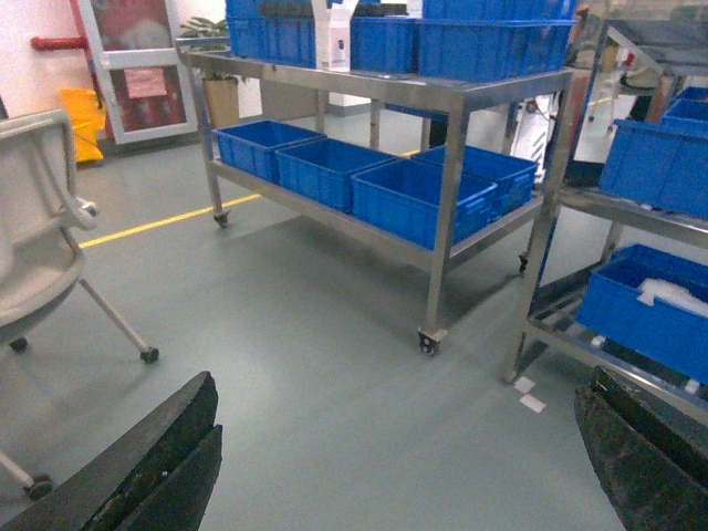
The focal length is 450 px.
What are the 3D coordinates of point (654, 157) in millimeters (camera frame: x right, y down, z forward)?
(659, -275, 1017)

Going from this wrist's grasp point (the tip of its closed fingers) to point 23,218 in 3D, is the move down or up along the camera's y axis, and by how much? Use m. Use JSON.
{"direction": "up", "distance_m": 0.158}

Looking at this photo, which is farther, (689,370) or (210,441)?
(689,370)

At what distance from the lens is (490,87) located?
1216mm

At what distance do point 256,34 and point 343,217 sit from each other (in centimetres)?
91.9

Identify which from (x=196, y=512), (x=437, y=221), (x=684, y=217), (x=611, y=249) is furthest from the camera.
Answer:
(x=611, y=249)

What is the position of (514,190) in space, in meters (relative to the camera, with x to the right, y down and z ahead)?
(0.567, -0.330, 1.697)

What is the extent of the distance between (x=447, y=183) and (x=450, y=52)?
19.15 inches

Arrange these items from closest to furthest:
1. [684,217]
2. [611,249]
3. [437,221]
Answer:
[684,217], [437,221], [611,249]

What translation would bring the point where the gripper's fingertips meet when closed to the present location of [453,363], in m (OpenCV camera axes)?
(0.300, 0.280, 1.478)

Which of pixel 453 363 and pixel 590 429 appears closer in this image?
pixel 590 429

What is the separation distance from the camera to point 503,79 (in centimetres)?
136.4

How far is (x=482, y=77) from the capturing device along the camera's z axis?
1.388m

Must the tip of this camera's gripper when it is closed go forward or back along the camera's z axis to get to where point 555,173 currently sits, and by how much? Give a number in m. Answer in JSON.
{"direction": "forward", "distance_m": 1.000}

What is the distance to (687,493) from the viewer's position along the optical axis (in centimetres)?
7.1

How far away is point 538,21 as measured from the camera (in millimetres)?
1322

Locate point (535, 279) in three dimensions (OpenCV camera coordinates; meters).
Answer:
(0.480, 0.005, 1.259)

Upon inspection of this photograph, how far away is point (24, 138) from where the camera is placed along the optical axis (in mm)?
953

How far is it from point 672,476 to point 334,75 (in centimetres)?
156.1

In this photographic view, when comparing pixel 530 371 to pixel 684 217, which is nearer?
pixel 684 217

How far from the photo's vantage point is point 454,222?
53.15 inches

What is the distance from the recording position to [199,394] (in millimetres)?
91

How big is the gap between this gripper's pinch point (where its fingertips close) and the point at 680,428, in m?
0.052

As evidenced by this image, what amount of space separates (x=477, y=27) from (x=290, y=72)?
0.671 meters

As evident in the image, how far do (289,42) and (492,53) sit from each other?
822mm

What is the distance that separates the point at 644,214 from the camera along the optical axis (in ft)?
3.335

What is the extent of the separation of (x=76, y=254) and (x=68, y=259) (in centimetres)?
2.7
